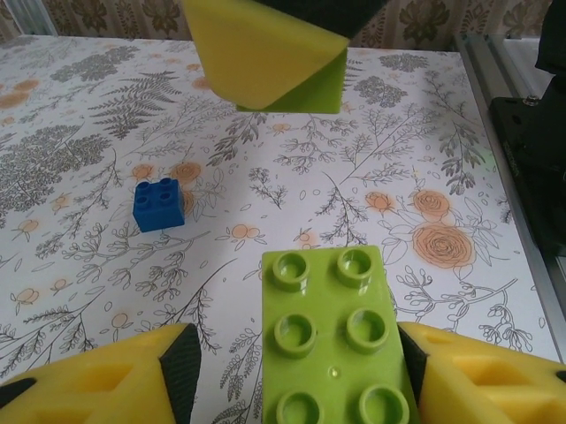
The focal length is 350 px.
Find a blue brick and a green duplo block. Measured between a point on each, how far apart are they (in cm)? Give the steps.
Blue brick: pixel (157, 200), depth ≈ 24.5 cm
Green duplo block: pixel (334, 368), depth ≈ 7.3 cm
Offset across the image ≈ 11.0 cm
Depth offset = 24.5 − 7.3 = 17.2 cm
Straight-line distance = √(offset across the image² + depth offset²) = √(11.0² + 17.2²) = 20.4 cm
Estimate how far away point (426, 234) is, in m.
0.239
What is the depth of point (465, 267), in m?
0.218
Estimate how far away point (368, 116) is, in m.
0.352
